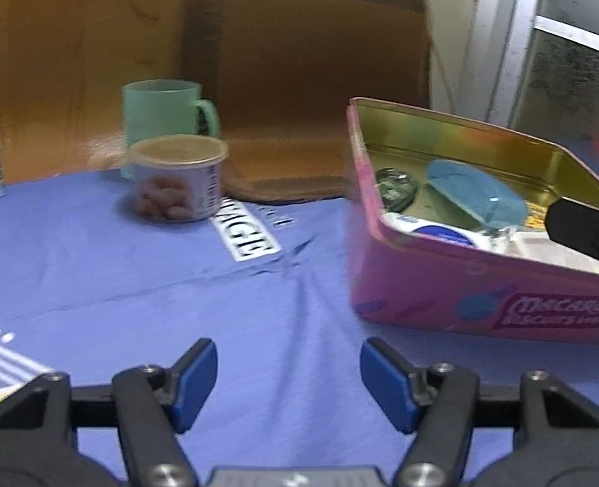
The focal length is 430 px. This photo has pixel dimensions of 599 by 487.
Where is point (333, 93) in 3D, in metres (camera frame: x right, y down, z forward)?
(0.043, -0.189, 0.519)

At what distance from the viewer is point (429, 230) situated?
314mm

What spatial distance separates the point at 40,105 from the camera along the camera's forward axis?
0.40 metres

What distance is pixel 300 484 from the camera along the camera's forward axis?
58 mm

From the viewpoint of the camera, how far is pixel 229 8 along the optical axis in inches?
16.51

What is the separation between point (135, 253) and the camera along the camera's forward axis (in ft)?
0.97

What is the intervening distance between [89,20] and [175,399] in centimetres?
44.5

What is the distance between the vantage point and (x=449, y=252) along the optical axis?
23.3cm

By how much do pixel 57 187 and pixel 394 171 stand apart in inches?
13.30

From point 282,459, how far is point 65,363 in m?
0.13

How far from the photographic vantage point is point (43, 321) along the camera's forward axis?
0.739 feet

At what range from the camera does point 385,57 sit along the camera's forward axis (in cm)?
52.6

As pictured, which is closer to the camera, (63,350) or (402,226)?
(63,350)

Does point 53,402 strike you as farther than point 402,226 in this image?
No

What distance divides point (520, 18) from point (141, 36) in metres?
0.55

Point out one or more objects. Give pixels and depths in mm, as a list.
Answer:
- pink tin (436, 295): 252 mm

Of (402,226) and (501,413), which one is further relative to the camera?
(402,226)

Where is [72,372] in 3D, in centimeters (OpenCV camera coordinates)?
(-12.1, 6.9, 20.1)
